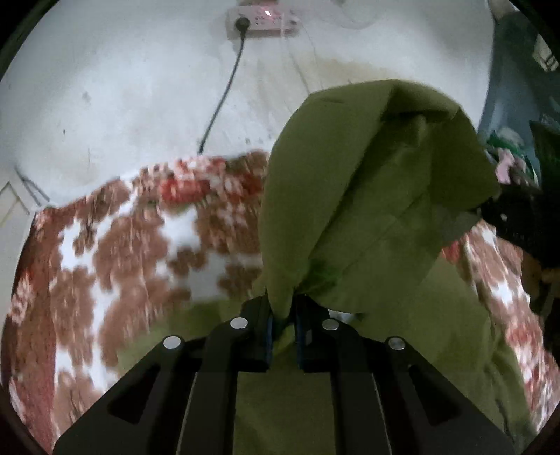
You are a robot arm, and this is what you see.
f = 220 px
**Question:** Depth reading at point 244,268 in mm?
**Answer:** 382 millimetres.

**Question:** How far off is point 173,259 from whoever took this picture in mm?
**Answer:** 378 millimetres.

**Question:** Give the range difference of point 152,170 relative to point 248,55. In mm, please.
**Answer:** 109 millimetres.

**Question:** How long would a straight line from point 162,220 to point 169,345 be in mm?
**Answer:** 439 millimetres.

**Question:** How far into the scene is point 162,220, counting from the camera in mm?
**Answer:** 430 millimetres.

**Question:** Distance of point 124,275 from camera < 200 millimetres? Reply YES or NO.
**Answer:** NO.

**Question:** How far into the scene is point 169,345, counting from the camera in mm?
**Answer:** 62 millimetres.

